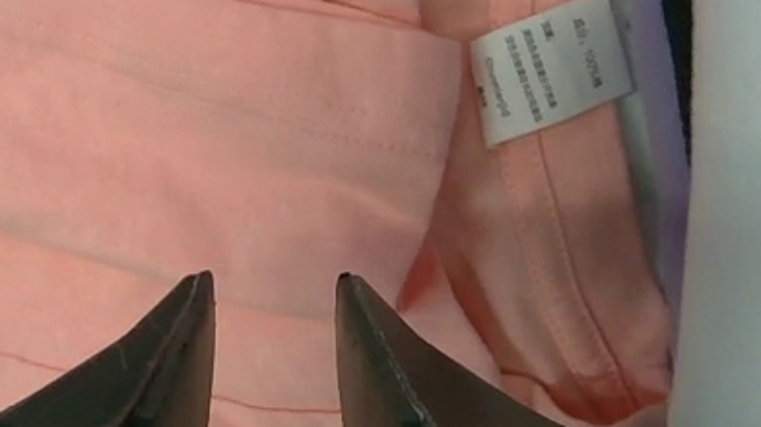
Input: Would a person carrying the pink cloth @ (115,33) over to the white label have to move it toward the right or the left side of the photo?
Output: Right
Input: Would the fingertips stop short of being level with the pink cloth @ (115,33) if the gripper moved 15 centimetres the way it points? True or false?
Output: False
